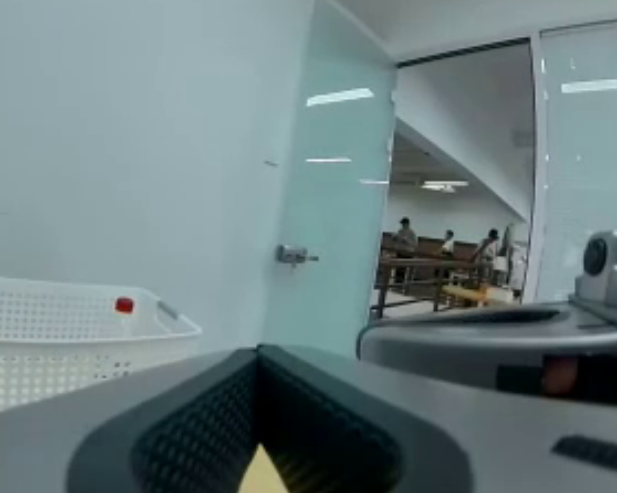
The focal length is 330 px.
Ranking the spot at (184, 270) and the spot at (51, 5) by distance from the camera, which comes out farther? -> spot at (184, 270)
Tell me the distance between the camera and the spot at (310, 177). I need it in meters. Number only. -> 1.62
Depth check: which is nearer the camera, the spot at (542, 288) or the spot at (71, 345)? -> spot at (71, 345)
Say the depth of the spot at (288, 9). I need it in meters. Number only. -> 1.41
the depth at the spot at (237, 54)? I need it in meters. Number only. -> 1.25
